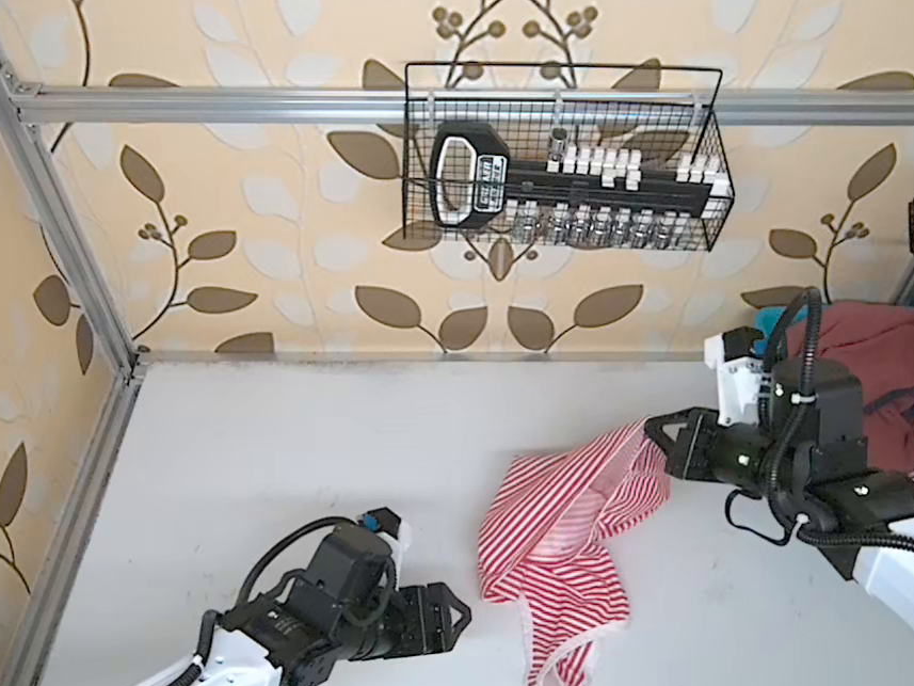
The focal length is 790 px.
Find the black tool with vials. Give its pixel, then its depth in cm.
(570, 189), 85.1 cm
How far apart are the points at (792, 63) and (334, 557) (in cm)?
77.1
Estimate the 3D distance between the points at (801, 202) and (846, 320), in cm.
17.6
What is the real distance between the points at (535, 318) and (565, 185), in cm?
37.6
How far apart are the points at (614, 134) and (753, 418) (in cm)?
42.1
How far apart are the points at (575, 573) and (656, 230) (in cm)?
41.1
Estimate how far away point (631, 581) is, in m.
0.99
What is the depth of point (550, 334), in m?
1.24
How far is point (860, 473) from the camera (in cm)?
62.9
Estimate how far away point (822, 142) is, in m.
0.99
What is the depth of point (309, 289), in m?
1.17
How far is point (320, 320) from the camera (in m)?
1.21
